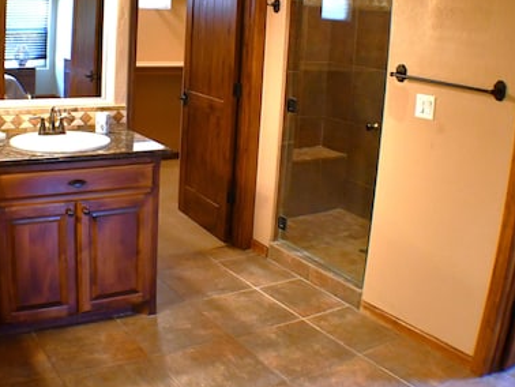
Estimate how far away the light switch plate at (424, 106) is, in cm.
287.5
